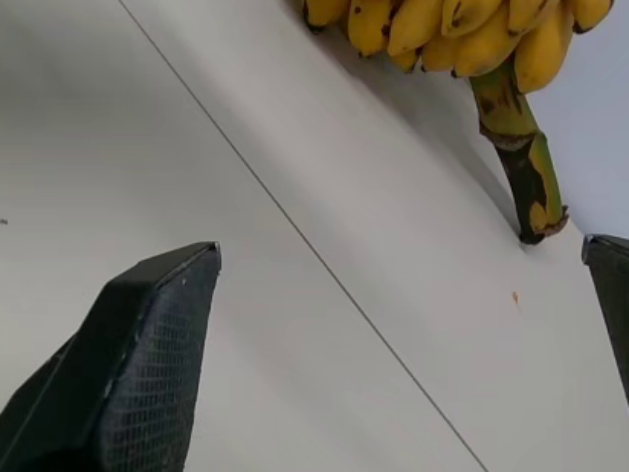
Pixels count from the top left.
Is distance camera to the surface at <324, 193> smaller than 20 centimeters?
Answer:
No
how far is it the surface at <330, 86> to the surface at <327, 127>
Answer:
As the crow flies, the surface at <330, 86> to the surface at <327, 127> is 4.8 centimeters.
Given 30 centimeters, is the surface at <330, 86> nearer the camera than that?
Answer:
No
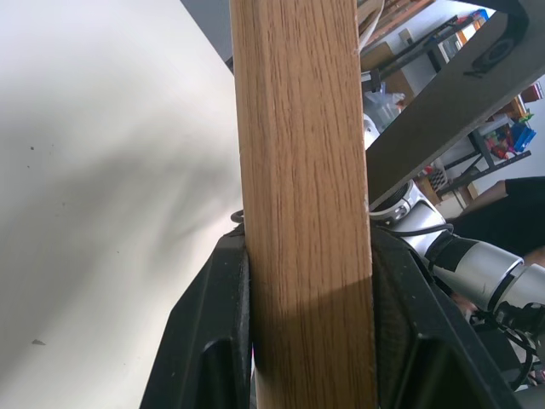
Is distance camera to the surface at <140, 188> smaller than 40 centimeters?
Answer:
Yes
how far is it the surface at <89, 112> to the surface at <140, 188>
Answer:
As the crow flies, the surface at <89, 112> to the surface at <140, 188> is 7.6 centimeters.
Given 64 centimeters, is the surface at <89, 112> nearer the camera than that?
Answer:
Yes
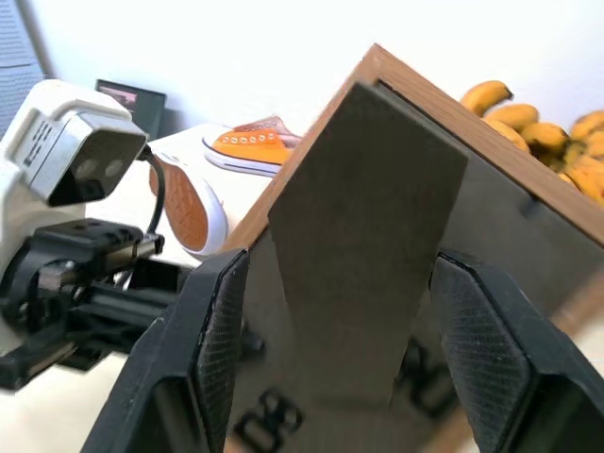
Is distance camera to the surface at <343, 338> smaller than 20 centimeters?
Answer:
Yes
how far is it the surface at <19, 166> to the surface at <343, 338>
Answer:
As the crow flies, the surface at <19, 166> to the surface at <343, 338> is 13.6 centimeters.
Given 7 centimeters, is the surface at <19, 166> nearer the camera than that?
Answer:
No
